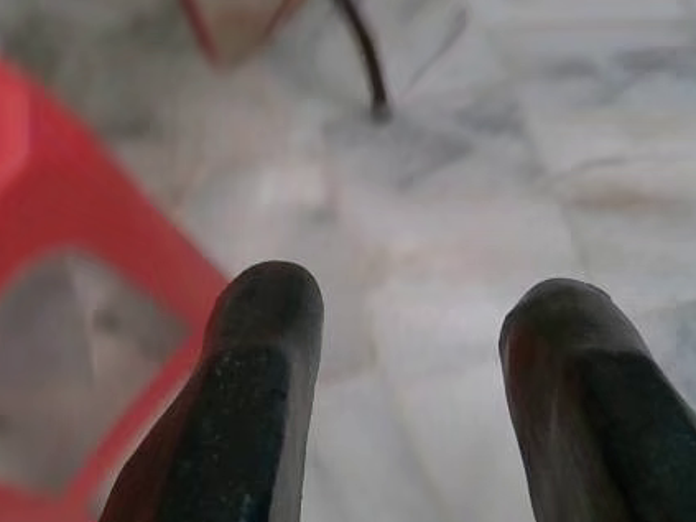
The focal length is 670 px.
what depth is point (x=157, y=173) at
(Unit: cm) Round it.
Its depth is about 90 cm.
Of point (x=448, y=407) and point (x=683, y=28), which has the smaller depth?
It's point (x=448, y=407).
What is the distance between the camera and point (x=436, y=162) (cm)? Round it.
89 cm or so.
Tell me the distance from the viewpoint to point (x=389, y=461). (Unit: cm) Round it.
It's about 75 cm away.
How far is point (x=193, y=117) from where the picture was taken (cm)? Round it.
Point (x=193, y=117) sits about 92 cm away.
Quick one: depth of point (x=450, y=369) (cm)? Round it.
It's roughly 79 cm from the lens.
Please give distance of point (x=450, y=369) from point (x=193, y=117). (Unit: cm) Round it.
Looks like 49 cm.
